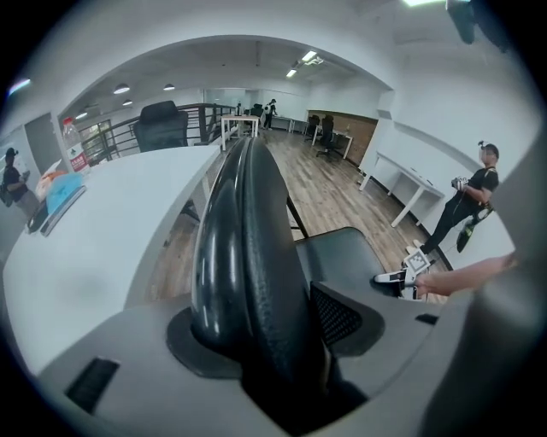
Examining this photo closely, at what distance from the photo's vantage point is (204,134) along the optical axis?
199.5cm

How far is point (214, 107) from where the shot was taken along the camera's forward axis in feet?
7.302

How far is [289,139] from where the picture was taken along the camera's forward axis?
14.859 ft

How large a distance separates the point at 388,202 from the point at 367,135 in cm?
206.3

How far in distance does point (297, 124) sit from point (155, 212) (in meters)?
7.395

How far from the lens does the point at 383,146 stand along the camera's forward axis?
219.9cm

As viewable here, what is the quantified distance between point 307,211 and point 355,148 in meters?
3.333

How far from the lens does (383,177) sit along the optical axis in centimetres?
241.3

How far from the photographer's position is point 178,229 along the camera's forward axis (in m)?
1.105

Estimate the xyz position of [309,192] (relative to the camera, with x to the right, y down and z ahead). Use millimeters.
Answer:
(470, -389, 1779)

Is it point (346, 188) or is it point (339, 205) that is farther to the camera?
point (346, 188)

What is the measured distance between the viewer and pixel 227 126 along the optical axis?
3.255 metres

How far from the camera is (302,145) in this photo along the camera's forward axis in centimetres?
406.2

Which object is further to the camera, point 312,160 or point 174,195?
point 312,160

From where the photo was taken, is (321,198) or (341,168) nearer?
(321,198)

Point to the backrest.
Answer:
(248,255)

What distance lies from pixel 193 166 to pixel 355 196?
2.266m

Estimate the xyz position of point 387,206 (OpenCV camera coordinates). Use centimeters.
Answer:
(199.6, -23.3, 190.6)
